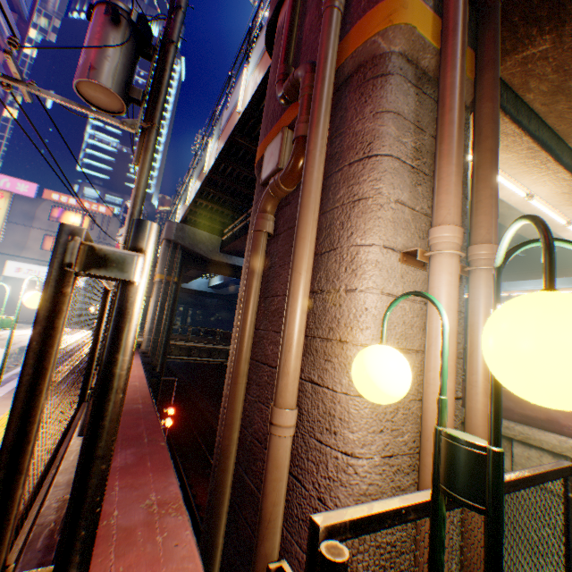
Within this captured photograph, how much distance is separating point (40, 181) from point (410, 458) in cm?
6790

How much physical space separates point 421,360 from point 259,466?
197cm

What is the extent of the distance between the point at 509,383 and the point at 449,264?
1.59 meters

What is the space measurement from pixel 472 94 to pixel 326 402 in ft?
11.3

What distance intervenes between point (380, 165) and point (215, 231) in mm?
22273

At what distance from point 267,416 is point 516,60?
22.4ft

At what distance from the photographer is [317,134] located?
8.54 ft

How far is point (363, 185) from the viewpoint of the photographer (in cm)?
244

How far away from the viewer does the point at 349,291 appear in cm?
232

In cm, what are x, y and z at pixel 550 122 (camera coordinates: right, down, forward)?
(553, -340, 596)

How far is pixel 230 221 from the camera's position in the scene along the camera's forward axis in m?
20.4

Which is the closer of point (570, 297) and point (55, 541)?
point (570, 297)

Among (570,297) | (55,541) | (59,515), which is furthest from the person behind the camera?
(59,515)

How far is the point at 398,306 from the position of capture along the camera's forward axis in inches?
90.9

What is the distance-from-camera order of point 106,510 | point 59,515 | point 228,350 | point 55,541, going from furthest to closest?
point 228,350 > point 59,515 > point 55,541 > point 106,510

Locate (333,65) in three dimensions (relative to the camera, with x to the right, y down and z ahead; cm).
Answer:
(46, -212, 275)

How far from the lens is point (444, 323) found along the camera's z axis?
46.2 inches

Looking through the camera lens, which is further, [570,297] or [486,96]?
[486,96]

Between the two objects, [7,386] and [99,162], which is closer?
[7,386]

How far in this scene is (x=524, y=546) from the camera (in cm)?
179

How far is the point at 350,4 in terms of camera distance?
118 inches

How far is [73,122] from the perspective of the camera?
174 ft

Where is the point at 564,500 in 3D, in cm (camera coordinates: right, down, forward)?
(205, 158, 210)
